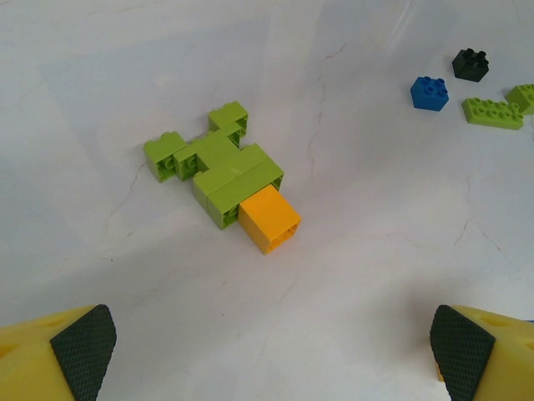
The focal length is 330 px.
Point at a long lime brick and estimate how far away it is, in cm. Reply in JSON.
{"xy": [492, 113], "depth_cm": 37.2}
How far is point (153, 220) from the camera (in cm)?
26.8
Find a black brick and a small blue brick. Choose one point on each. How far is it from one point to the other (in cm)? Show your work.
Black brick: at (471, 64), depth ≈ 39.8 cm
Small blue brick: at (430, 92), depth ≈ 35.9 cm
Offset across the image ≈ 8.5 cm
Depth offset = 39.8 − 35.9 = 3.9 cm
Straight-line distance = √(offset across the image² + depth offset²) = √(8.5² + 3.9²) = 9.4 cm
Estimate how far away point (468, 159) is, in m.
0.348
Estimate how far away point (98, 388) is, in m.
0.088
